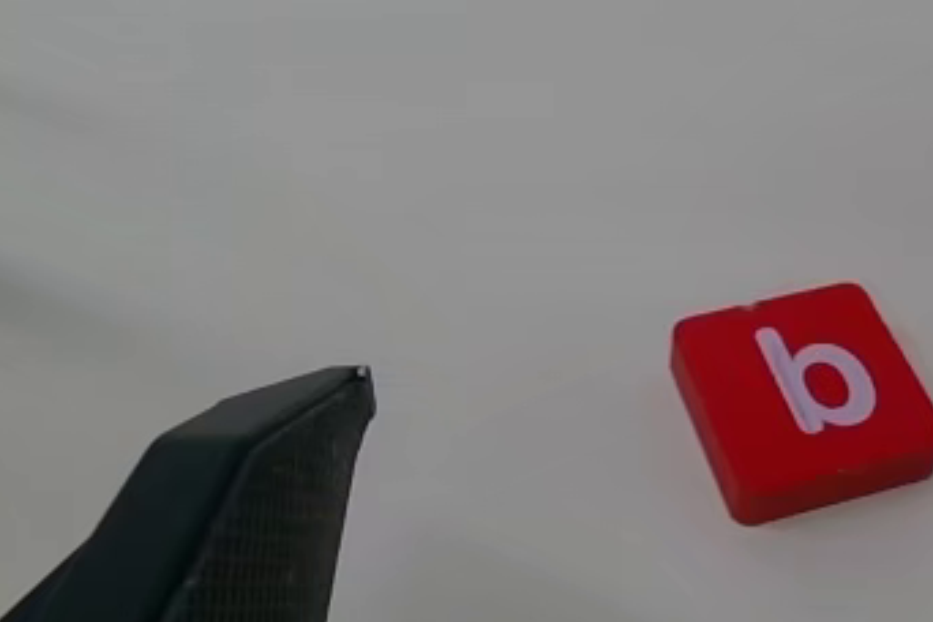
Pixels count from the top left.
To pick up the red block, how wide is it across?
About 32mm across.
